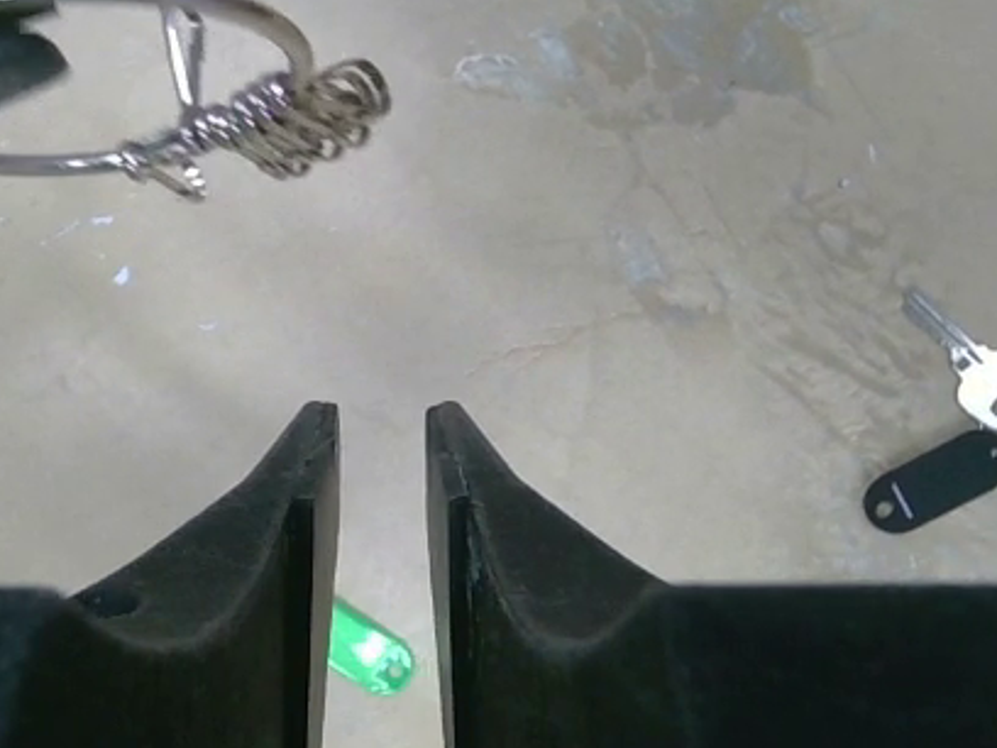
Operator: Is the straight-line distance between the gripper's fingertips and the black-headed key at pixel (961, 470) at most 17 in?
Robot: Yes
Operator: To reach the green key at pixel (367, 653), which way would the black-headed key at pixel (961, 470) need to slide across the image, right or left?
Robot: Left
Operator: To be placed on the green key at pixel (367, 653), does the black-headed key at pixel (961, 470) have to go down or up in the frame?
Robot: Down
